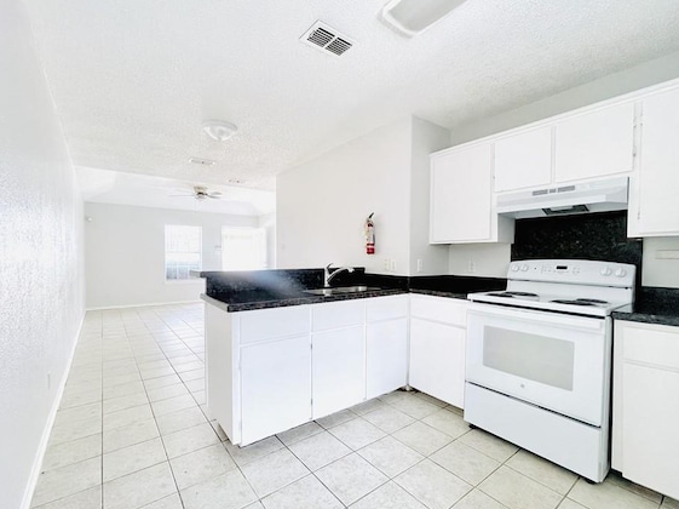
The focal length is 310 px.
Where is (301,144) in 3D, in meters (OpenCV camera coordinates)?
(-0.43, -1.27, 3.71)

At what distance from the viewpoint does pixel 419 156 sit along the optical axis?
9.74 ft

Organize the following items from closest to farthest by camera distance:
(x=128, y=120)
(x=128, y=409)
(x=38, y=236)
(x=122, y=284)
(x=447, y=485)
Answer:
(x=447, y=485), (x=38, y=236), (x=128, y=409), (x=128, y=120), (x=122, y=284)

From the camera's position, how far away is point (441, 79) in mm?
2354

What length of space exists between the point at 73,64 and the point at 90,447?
2.57 meters

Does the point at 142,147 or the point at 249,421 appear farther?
the point at 142,147

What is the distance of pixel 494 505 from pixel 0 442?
2184 millimetres

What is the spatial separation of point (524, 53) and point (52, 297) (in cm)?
384

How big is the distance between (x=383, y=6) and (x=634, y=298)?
7.82ft

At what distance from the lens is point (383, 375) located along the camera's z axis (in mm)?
2608

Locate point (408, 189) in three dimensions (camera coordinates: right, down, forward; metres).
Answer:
(0.64, -0.59, 2.89)

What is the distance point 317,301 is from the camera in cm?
221

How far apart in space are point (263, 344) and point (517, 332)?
1640 mm

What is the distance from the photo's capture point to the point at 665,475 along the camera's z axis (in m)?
1.50

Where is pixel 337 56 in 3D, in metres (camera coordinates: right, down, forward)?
(-0.01, -1.29, 2.10)

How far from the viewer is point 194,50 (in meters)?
2.07

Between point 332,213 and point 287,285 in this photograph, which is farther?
point 332,213

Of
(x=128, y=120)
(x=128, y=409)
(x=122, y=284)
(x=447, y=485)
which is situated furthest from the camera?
(x=122, y=284)

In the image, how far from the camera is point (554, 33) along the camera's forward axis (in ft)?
6.11

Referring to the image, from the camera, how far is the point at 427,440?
210 cm

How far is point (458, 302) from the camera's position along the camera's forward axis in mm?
2406

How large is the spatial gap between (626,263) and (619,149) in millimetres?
778

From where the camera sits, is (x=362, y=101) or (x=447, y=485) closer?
(x=447, y=485)
